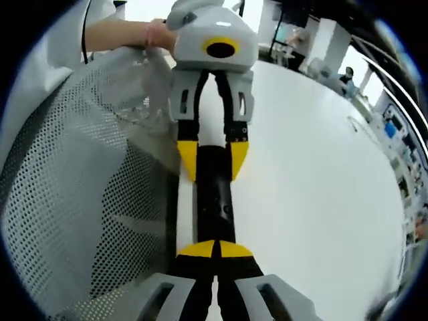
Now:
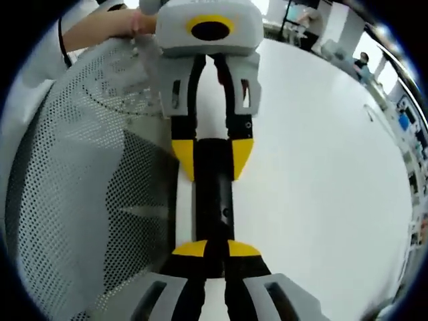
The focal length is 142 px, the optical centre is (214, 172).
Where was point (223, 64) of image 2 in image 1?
[224, 79]
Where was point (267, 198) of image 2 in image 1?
[263, 198]
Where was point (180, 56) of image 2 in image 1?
[190, 67]
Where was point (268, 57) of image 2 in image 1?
[258, 76]
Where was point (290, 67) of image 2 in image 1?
[279, 85]
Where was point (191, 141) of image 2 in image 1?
[195, 142]
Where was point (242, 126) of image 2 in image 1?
[239, 131]
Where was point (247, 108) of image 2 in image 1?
[242, 116]
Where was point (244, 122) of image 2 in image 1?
[241, 128]
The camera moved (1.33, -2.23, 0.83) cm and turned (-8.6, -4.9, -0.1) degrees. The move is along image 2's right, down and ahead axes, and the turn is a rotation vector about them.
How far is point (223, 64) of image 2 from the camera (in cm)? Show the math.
Match in image 1: (224, 79)
Lens distortion: too large to triangulate
Depth by eye ~ 9.6 cm
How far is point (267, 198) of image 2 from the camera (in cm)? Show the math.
Match in image 1: (263, 198)
Lens distortion: small
Corrected for the turn = (263, 198) rotated by (8.6, 4.9, 0.1) degrees = (276, 177)
Disparity in y = 177 - 198 = -21 px
Pixels from centre = 177 - 172 = 5 px
Depth = (focal length * move down - pixels from centre * move ahead) / disparity = (142 * (-2.23) - 5 * 0.83) / (-21) = (-316.66 - 4.15) / (-21) = -320.81 / (-21) = 15.3 cm
